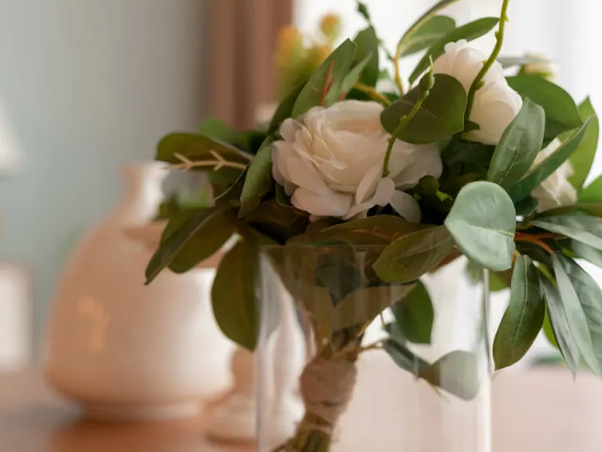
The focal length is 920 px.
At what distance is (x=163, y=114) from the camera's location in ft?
12.4

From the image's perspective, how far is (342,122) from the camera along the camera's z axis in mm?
577

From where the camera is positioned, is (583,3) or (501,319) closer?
(501,319)

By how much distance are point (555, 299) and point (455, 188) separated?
0.30 ft

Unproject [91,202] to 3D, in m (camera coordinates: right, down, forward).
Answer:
(-0.84, -0.09, 3.68)

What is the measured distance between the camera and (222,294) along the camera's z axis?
71 cm

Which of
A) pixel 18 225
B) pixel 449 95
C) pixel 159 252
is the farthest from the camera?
pixel 18 225

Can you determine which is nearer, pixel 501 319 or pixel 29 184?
pixel 501 319

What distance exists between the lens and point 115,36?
371cm

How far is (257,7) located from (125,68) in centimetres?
64

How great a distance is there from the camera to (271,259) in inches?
25.3

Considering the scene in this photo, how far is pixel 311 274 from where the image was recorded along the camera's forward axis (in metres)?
0.61

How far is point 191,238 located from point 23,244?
303 centimetres

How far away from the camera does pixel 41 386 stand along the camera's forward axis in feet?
4.00

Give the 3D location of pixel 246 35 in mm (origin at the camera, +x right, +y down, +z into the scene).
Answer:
(-210, -736, 3562)

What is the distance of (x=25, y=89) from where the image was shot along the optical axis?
11.6ft

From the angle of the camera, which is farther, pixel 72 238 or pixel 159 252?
pixel 72 238

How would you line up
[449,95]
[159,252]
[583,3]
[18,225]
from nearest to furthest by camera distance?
[449,95] < [159,252] < [583,3] < [18,225]

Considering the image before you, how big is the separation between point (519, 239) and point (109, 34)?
10.9 feet

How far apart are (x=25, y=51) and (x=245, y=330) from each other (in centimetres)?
308

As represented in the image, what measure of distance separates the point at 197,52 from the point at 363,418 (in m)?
3.35

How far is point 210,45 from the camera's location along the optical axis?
3.73 m

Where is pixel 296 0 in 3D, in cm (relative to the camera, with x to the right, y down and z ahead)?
(-2, -80, 329)
